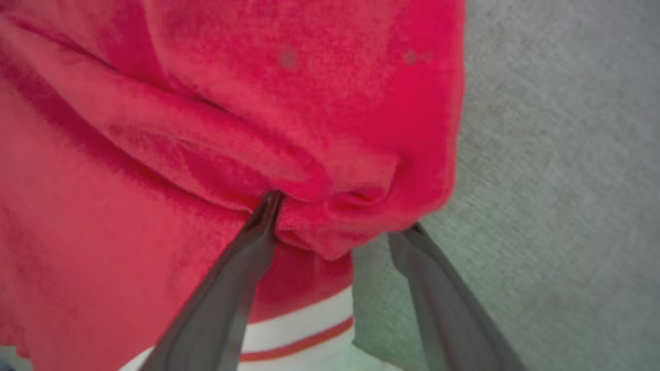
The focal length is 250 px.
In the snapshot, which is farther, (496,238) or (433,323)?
(496,238)

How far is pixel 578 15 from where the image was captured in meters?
0.084

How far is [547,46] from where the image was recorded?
8.4cm

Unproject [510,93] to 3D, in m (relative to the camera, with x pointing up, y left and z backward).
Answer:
(0.031, -0.063, -0.086)

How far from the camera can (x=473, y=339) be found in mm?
55

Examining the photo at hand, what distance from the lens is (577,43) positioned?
0.084m

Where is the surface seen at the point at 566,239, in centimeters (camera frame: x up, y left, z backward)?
(-2.1, -8.8, -8.9)

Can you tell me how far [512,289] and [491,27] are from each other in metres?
0.095

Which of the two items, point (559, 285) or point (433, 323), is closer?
point (433, 323)

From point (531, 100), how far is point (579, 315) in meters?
0.085

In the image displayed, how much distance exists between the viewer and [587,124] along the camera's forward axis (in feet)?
0.281

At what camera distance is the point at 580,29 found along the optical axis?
8.4 centimetres

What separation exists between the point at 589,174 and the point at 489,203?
1.53 inches

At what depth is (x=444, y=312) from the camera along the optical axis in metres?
0.062

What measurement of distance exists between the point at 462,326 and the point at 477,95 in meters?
0.073

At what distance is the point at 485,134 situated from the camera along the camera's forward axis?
8.7cm

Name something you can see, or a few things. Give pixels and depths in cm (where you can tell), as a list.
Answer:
- garment (206, 103)
- cushion (567, 154): 8.7 cm
